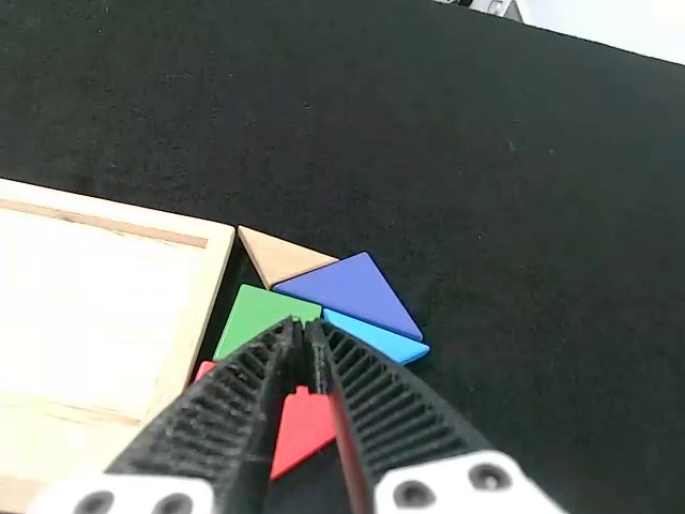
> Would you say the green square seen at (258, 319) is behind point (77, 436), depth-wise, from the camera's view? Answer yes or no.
Yes.
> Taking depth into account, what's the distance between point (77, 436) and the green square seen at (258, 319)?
7.4cm.
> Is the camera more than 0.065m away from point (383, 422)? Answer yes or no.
Yes.
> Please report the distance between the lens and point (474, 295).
23.3cm.
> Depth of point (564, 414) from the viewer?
20.8cm.
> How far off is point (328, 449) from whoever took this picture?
18.2cm.
